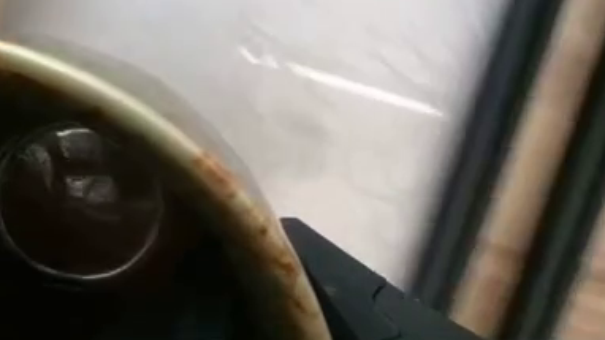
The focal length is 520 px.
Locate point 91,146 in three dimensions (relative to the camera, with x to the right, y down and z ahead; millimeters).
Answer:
(-65, -7, 151)

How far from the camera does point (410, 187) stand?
0.291 m

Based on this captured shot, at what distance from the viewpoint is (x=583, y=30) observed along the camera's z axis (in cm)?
29.3

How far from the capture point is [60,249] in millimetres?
155

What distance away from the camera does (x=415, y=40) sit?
282mm

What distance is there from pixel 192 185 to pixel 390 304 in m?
0.031

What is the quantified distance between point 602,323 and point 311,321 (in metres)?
0.300

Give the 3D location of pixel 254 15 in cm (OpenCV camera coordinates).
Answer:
(-2.6, -8.1, 26.5)

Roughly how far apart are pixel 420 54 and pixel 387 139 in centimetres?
4.8

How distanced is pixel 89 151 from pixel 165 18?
5.06 inches

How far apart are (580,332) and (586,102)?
0.413 feet

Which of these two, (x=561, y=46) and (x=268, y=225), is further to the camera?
(x=561, y=46)

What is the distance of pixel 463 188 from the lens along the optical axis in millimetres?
285

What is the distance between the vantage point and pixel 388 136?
28.6 cm

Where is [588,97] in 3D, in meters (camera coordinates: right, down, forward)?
(0.150, -0.039, 0.297)

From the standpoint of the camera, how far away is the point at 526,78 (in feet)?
0.923

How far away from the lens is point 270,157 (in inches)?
10.81

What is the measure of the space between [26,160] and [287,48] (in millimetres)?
157

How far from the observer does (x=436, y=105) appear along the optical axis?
288 mm

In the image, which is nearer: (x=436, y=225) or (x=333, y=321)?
(x=333, y=321)
